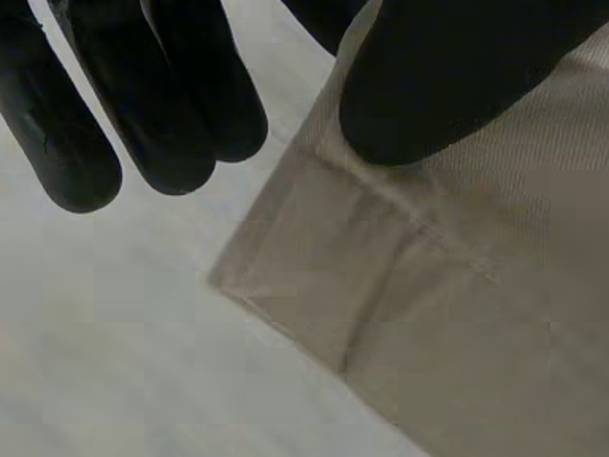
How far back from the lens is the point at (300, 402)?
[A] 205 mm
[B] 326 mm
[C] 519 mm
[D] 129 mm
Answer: [C]
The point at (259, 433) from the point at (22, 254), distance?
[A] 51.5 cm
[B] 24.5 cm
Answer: [B]
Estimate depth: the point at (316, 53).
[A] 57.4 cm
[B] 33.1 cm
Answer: [A]
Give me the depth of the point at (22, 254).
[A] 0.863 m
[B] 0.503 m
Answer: [B]
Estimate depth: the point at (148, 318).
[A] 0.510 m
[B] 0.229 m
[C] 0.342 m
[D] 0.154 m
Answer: [A]
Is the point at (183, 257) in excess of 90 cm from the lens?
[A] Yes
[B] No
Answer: [B]
